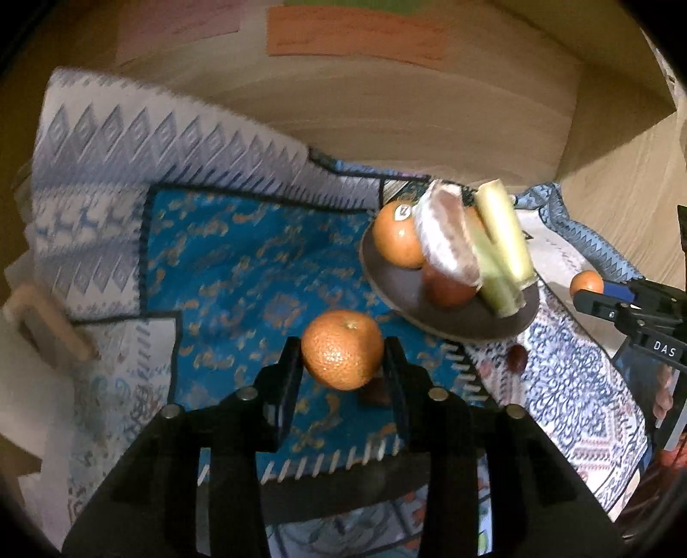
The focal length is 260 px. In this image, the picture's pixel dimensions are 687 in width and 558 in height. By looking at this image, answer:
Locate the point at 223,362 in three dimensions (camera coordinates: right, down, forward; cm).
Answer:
(-8.9, 6.3, 17.3)

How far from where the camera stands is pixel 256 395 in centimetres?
7.6

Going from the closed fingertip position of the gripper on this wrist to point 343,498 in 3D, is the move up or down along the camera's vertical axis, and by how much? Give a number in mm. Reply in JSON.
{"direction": "down", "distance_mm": 91}

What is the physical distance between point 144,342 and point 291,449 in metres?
0.151

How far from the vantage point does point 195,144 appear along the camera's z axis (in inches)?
5.09

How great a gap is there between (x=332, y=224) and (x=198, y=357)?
0.193 meters

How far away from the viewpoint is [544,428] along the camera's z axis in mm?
136

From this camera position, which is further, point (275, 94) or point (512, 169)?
point (512, 169)

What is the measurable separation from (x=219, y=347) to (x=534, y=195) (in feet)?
1.677

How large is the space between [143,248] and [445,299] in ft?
0.767

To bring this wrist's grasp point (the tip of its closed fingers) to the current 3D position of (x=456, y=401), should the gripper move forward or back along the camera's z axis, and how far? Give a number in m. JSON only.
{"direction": "back", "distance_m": 0.058}

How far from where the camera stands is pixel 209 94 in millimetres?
206

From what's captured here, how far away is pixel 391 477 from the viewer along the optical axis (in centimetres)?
12.3

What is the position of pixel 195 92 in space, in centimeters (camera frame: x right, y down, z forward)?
(-15.9, -19.8, 19.8)

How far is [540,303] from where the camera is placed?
0.231 metres

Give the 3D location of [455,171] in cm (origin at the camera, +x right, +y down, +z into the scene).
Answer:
(16.7, -15.8, 34.5)

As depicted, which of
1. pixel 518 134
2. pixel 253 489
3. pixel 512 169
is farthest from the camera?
pixel 512 169

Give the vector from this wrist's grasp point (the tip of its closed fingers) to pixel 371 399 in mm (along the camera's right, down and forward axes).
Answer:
(19, 45, 29)

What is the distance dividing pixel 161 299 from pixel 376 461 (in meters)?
0.202

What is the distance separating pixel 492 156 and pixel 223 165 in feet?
1.245

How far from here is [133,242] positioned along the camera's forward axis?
0.461ft

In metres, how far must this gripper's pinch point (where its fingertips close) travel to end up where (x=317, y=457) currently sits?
0.076

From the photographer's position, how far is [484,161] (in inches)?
13.39

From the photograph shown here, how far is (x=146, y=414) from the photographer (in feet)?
0.447

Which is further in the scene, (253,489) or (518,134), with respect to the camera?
(518,134)

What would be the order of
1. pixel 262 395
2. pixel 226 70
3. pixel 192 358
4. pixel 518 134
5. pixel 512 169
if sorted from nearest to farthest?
pixel 262 395 < pixel 192 358 < pixel 226 70 < pixel 518 134 < pixel 512 169

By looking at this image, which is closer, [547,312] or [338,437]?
[338,437]
